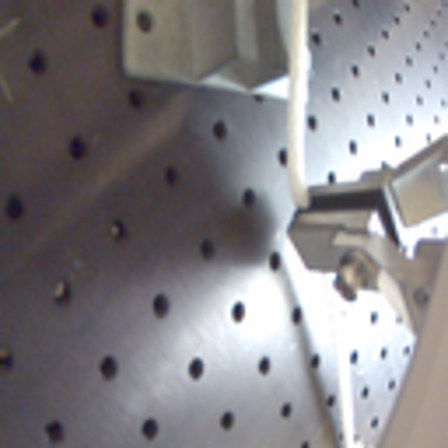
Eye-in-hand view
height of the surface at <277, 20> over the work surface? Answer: It's 2.8 centimetres up.
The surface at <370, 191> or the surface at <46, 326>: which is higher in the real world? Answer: It's the surface at <370, 191>.
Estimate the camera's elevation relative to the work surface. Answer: It's 11.6 centimetres up.
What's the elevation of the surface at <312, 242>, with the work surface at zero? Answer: Its height is 3.2 centimetres.
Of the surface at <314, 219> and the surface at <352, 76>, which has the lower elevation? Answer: The surface at <352, 76> is lower.
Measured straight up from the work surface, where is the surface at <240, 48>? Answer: It's 2.8 centimetres up.
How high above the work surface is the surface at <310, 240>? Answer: It's 3.2 centimetres up.
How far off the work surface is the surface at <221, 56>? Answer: It's 2.0 centimetres up.
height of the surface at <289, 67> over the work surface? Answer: It's 3.0 centimetres up.
